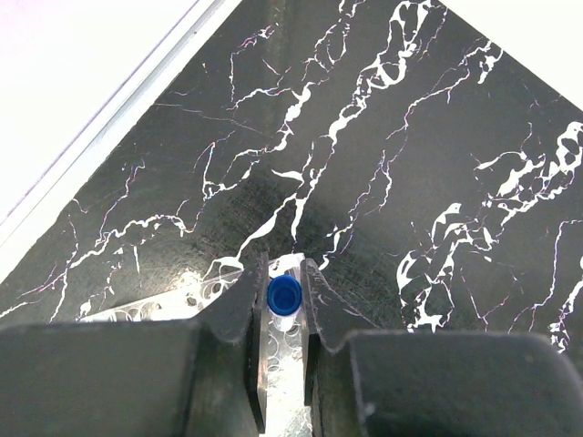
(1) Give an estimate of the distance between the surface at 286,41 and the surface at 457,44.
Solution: roughly 13.6 cm
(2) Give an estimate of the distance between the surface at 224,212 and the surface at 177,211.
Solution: roughly 3.2 cm
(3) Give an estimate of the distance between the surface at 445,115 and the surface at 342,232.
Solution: roughly 12.3 cm
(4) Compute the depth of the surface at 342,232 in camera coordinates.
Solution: Roughly 25.3 cm.
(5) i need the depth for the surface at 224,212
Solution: Roughly 24.6 cm.
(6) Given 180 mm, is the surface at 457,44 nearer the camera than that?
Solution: No.
